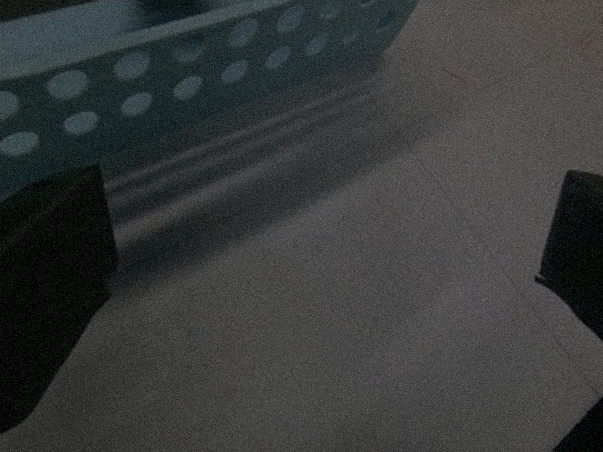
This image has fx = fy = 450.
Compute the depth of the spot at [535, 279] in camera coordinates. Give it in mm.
151

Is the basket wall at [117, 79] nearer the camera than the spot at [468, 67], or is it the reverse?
basket wall at [117, 79]

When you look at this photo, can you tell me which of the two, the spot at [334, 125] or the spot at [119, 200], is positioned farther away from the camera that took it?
spot at [334, 125]

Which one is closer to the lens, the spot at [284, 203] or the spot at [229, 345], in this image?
spot at [229, 345]

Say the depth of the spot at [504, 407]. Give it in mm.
134

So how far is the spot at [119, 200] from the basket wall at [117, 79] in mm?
38

